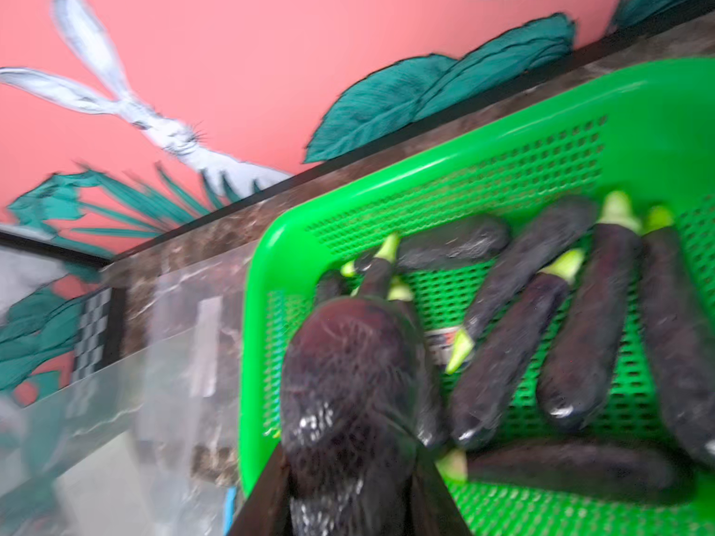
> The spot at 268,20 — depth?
approx. 11.5 inches
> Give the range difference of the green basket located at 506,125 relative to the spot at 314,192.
approx. -8.2 inches
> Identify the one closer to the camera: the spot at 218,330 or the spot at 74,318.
the spot at 218,330
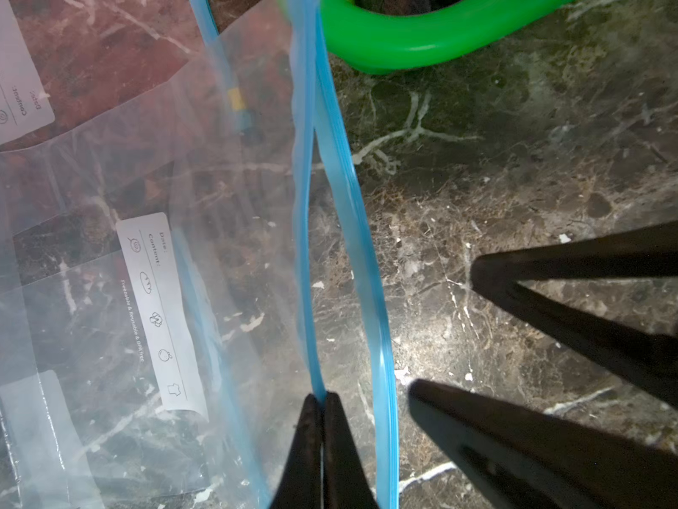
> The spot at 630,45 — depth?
approx. 7.8 inches
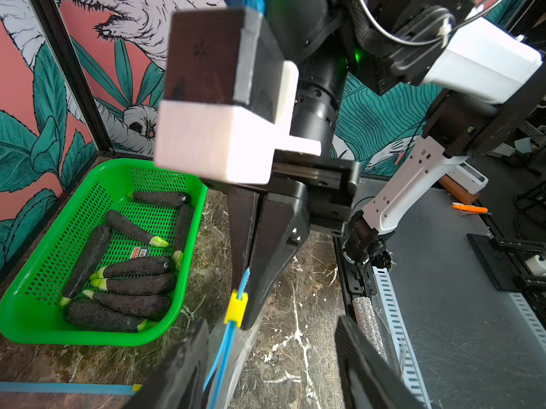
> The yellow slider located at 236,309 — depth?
approx. 4.8 inches
